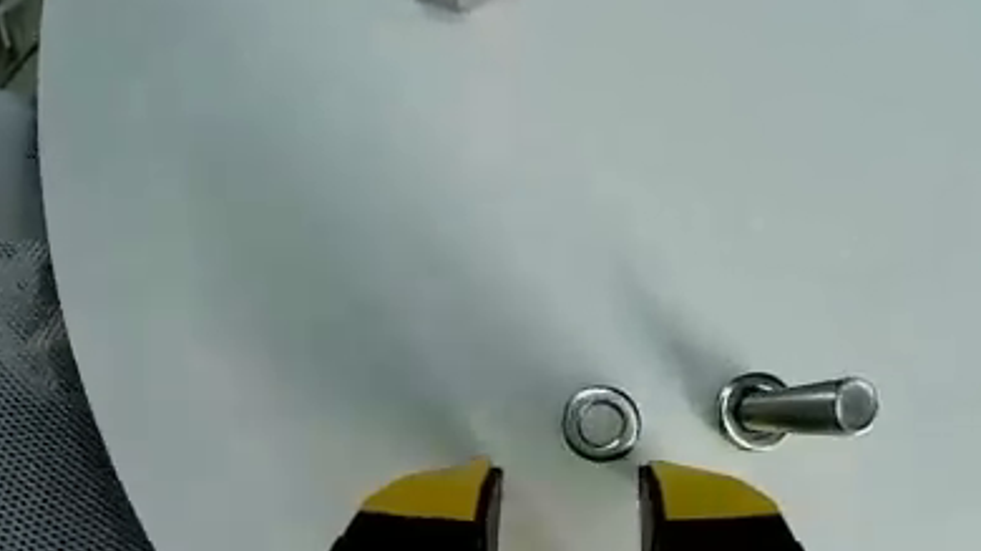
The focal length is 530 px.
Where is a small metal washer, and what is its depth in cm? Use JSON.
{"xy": [592, 401], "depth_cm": 12.9}
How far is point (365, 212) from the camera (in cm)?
14.9
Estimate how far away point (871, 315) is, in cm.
13.4
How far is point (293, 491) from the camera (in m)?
0.123
